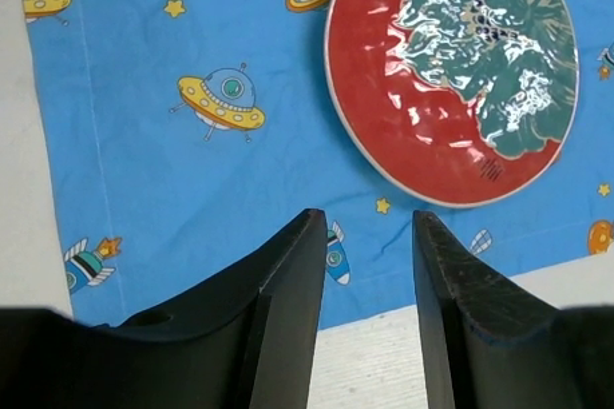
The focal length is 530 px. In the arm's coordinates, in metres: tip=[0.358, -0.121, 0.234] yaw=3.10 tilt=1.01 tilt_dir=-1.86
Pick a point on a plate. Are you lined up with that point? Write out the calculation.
Plate: at (452, 58)
Where the gripper would land if it went straight down: (258, 209)
Error right in the image ≈ 0.142 m
Error up in the image ≈ 0.114 m
Image right, in the arm's axes = (cos(yaw), sin(yaw)) = (cos(3.10), sin(3.10)) = (-0.999, 0.042)
Image up, in the arm's axes = (-sin(yaw), cos(yaw)) = (-0.042, -0.999)
Move = error right × image right + error up × image up = 0.142 × (-0.999, 0.042) + 0.114 × (-0.042, -0.999) = (-0.147, -0.108) m
Target = tip + move = (0.358, -0.121) + (-0.147, -0.108) = (0.211, -0.229) m
Distance to move = √((-0.147)² + (-0.108)²) = 0.182 m
Lined up (within 0.02 m)? 0.182 ≥ 0.02, so no
